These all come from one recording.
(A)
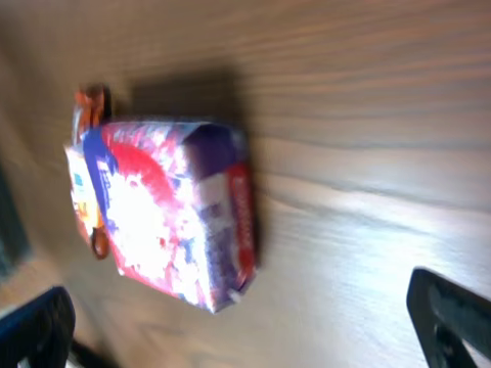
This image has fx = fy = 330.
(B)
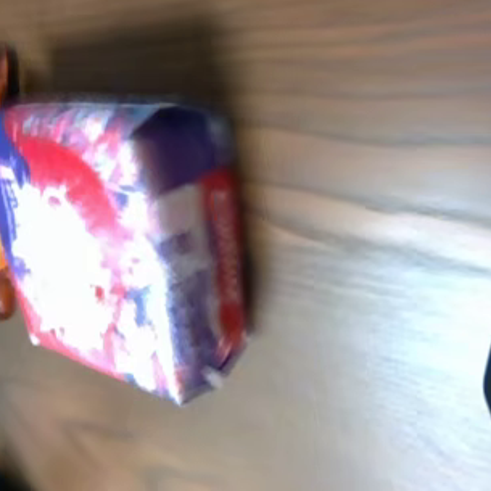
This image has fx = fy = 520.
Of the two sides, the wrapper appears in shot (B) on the left.
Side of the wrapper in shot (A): left.
